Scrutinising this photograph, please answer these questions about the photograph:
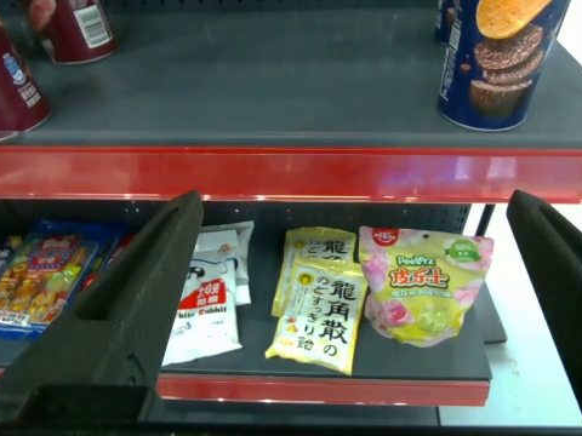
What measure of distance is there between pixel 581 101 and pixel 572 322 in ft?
0.958

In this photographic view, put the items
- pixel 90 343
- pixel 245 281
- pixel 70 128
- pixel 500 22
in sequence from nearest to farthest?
1. pixel 90 343
2. pixel 500 22
3. pixel 70 128
4. pixel 245 281

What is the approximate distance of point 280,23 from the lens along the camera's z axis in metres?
0.469

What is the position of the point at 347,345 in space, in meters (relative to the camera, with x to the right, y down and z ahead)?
(0.089, 0.202, 0.625)

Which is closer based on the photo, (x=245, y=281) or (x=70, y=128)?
(x=70, y=128)

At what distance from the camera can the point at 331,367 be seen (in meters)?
0.608

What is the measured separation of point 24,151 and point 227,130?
14.7 cm

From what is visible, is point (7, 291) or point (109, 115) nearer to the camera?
point (109, 115)

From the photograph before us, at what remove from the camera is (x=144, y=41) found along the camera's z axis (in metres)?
0.448

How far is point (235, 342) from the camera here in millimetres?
639

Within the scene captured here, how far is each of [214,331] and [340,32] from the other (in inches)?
18.51

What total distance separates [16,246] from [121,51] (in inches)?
21.98

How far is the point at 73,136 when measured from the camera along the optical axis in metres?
0.309

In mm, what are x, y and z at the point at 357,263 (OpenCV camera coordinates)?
(120, 83, 723)

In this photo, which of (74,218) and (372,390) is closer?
(372,390)

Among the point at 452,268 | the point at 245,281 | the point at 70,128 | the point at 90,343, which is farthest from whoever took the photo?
the point at 245,281

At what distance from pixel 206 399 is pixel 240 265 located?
21.9 centimetres

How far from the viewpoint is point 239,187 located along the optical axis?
29.8cm

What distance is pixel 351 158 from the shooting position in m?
0.284

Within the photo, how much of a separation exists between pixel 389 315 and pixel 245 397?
0.264 m

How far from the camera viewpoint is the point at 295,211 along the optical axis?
0.778 m

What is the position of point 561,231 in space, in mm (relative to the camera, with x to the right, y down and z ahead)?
(72, 4, 101)

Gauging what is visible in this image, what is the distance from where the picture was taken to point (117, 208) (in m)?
0.797
